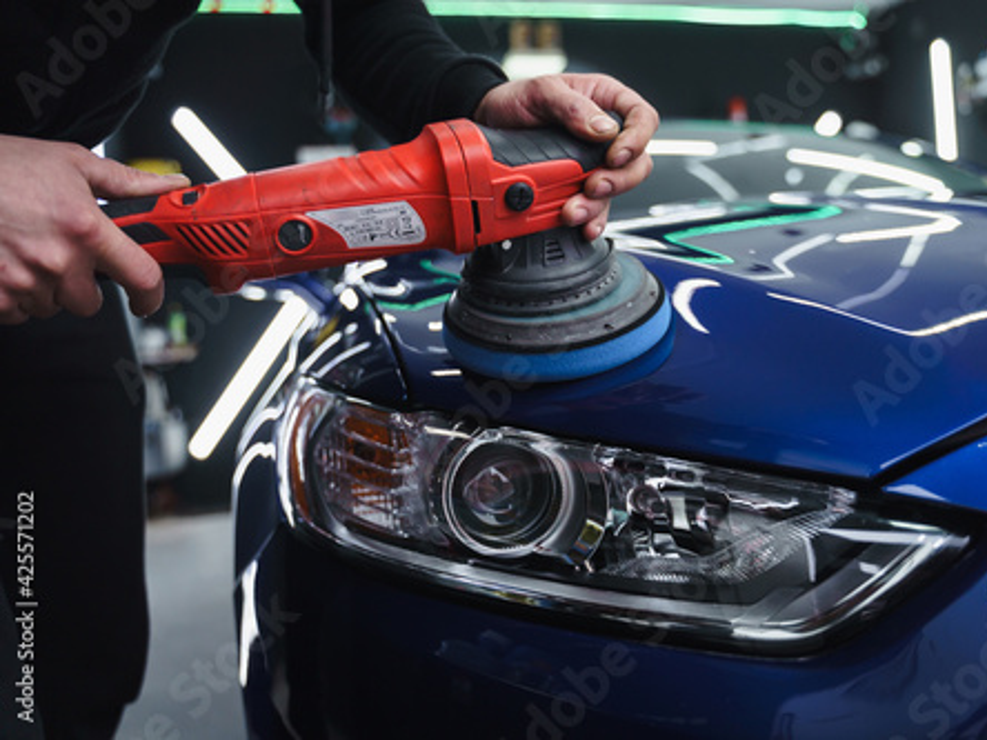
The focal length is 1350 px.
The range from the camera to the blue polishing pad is 97.5 cm.
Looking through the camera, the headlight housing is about 95.2 cm away.
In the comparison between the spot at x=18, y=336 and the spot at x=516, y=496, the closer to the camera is the spot at x=516, y=496.
